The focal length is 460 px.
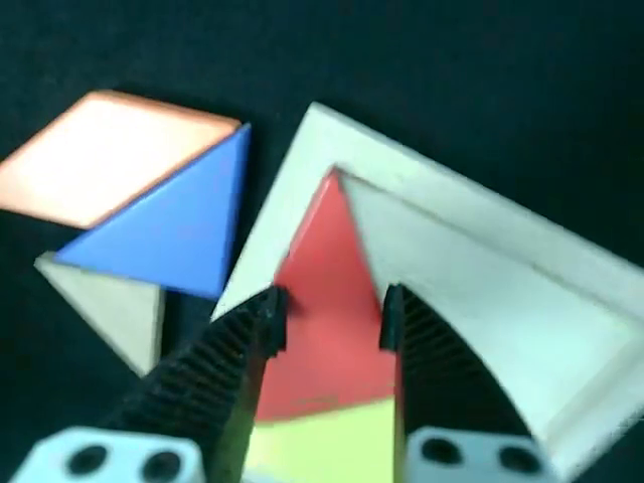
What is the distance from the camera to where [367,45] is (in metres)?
0.10

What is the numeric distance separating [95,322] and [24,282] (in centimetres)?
2.6

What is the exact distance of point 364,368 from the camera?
0.461ft

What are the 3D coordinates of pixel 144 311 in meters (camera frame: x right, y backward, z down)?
(-0.050, -0.134, 0.022)

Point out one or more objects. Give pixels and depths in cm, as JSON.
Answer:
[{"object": "wooden tray", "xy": [423, 176], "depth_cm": 11.3}, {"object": "orange parallelogram", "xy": [102, 151], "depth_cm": 11.7}, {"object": "red triangle", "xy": [322, 236], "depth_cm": 12.2}, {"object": "pale triangle", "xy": [116, 307], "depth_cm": 13.3}, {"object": "blue triangle", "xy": [176, 236], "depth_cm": 12.4}]

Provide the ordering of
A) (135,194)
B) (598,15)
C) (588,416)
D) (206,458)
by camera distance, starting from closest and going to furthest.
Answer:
(206,458)
(598,15)
(135,194)
(588,416)

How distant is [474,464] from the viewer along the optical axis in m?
0.07

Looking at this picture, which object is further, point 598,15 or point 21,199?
point 21,199

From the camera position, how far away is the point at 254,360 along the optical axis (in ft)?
0.34

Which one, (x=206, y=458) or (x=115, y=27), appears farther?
(x=115, y=27)

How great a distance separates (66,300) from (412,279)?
104 millimetres

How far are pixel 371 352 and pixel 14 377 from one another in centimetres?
12.2

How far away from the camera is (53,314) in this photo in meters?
0.14

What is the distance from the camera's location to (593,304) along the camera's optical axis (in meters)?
0.13

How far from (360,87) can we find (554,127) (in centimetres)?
4.8

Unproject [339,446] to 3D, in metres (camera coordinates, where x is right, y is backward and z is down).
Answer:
(0.008, -0.155, 0.071)

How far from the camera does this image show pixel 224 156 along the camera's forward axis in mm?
114

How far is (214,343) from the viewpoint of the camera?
0.10 m
